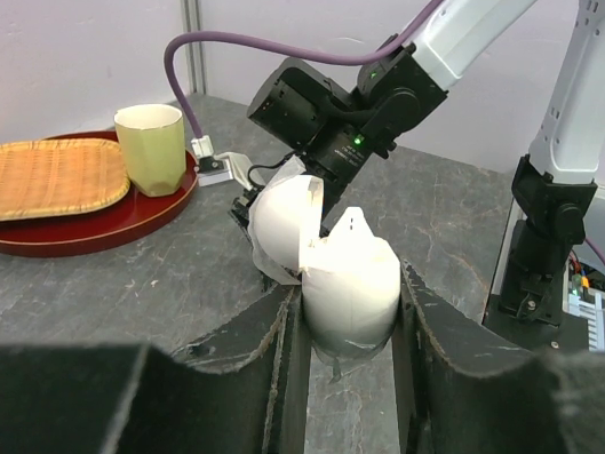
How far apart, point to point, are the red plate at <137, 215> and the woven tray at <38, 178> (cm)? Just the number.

16.2

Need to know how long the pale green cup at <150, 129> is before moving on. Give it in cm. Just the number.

12.7

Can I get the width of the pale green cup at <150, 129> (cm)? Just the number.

7.7

